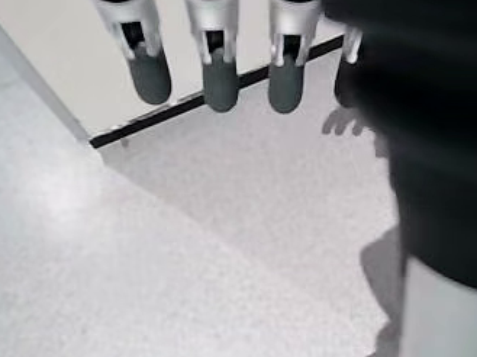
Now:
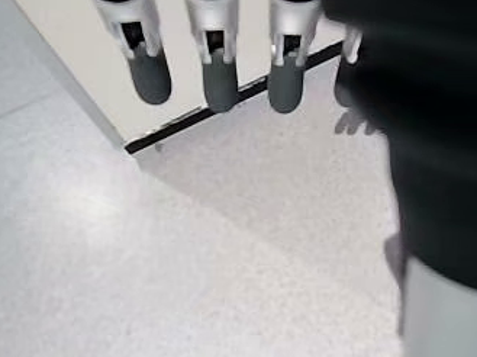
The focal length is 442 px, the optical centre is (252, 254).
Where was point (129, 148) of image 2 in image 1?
[94, 143]
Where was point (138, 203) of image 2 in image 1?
[100, 199]
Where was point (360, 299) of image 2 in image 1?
[319, 304]
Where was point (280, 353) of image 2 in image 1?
[237, 356]
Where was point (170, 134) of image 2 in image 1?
[137, 130]
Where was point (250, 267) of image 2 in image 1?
[211, 269]
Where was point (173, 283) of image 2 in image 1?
[132, 282]
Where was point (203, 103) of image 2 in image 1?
[171, 100]
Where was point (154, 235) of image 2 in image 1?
[115, 232]
